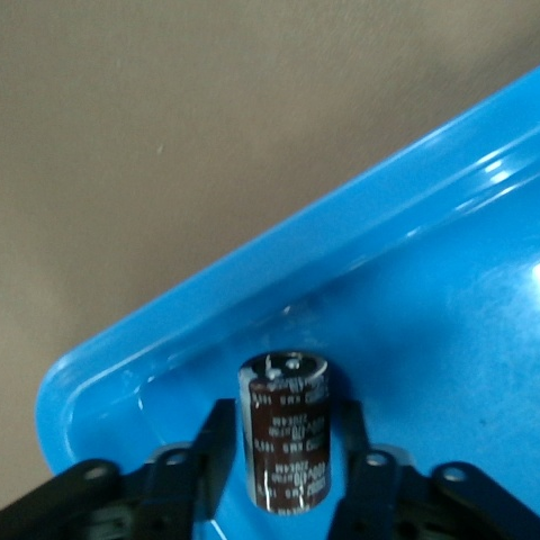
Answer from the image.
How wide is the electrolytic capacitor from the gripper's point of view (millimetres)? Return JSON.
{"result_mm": 28}
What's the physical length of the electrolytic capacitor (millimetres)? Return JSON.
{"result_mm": 51}
